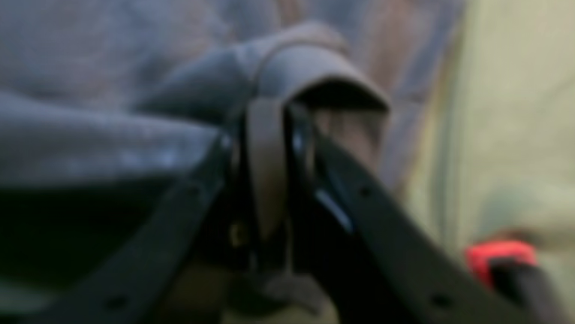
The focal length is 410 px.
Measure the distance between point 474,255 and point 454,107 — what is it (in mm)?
78

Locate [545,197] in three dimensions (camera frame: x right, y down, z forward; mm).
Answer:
(136, 19, 218)

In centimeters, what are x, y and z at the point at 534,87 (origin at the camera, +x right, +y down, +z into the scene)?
(13.8, -4.2, 23.1)

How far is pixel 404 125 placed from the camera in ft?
0.70

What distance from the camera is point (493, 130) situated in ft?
0.73

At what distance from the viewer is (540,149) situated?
0.22 meters

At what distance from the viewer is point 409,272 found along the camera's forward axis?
6.3cm

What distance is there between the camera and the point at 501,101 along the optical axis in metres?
0.23

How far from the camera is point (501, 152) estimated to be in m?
0.22

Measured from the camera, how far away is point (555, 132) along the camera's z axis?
227 mm

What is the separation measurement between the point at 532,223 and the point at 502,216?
0.053 ft

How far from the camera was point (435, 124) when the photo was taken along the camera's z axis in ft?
0.73

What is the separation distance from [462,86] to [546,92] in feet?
0.16

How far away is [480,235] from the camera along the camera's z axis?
8.31 inches

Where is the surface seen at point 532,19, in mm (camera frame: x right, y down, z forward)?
(142, -82, 239)

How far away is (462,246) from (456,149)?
5.1cm

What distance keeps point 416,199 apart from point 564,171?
0.277 feet
